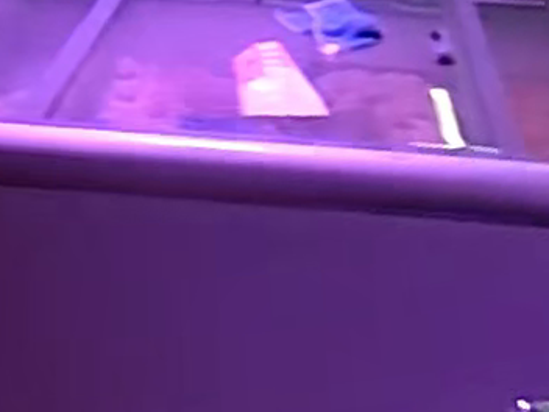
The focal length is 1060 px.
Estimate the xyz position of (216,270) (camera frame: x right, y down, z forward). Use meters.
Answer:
(-0.093, 0.102, 1.681)

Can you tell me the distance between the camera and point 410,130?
196.4 centimetres

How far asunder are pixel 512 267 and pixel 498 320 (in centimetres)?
8.2

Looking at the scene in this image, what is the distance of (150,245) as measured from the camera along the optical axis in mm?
1671

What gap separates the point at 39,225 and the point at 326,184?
44.7cm

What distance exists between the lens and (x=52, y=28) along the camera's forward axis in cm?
238.3

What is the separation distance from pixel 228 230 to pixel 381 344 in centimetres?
29.6

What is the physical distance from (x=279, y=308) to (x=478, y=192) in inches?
14.22

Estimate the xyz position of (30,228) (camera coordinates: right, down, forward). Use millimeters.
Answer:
(-377, 35, 1637)

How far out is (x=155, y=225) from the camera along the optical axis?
167.1cm

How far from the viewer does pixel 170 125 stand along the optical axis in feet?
6.21

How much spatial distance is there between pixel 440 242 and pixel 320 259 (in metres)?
0.19

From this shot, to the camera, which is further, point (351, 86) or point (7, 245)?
point (351, 86)

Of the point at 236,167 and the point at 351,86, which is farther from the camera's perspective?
the point at 351,86

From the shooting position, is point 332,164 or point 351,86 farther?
point 351,86

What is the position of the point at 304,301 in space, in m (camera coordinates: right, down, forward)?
(0.048, 0.151, 1.672)

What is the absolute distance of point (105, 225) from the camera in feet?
5.45

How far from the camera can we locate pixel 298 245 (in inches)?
65.39

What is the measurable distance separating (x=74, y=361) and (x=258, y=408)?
0.987 feet

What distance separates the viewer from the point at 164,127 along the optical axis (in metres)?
1.88

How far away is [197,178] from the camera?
1660mm
